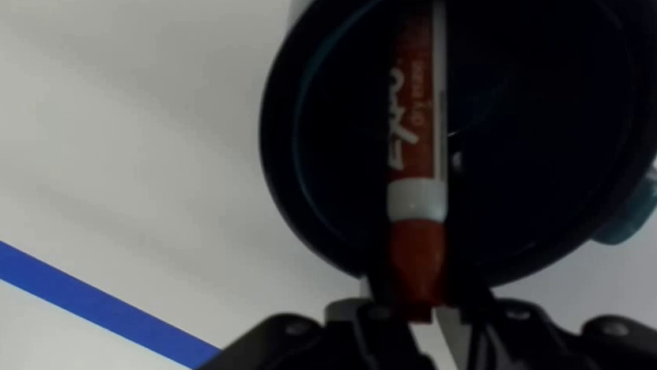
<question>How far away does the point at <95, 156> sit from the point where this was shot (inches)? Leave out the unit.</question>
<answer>9.7</answer>
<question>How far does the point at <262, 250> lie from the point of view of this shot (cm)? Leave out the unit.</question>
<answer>27.4</answer>
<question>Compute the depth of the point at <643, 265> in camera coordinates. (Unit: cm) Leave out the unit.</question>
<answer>28.3</answer>
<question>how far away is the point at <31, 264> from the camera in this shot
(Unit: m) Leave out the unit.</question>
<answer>0.274</answer>
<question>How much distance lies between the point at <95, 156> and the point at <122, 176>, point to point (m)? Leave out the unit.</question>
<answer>0.014</answer>
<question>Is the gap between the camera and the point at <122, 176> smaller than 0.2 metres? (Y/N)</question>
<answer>N</answer>
